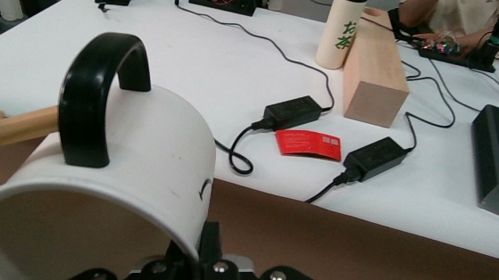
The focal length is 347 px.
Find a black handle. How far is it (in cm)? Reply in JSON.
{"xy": [98, 95], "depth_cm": 10.2}
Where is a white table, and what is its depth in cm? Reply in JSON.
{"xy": [200, 63], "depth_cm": 78.1}
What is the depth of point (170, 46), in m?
0.823
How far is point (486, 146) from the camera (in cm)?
62.3
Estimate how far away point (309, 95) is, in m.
0.688
